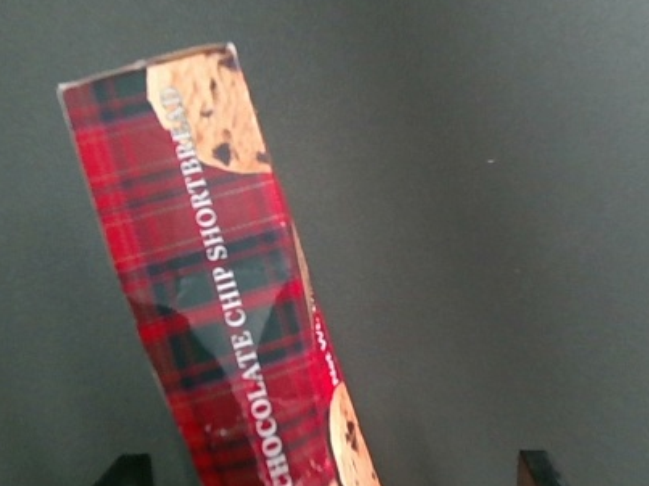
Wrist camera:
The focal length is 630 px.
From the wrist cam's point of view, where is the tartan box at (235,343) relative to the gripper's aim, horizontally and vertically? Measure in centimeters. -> left 1.6 centimetres and up 4.1 centimetres
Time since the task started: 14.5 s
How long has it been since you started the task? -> It has been 14.5 seconds since I started the task.
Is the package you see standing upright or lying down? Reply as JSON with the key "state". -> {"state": "lying down"}
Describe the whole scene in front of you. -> A red tartan box of chocolate chip shortbread lies at a slant on a plain dark grey surface, running off the bottom of the view. The box has pictures of chocolate chip shortbread on it. Two dark gripper tips show at the bottom edge, and the right side of the surface is mostly bare.
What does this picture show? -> It shows a red plaid box labelled chocolate chip shortbread on a dark grey surface, with the tips of your gripper at the bottom edge.
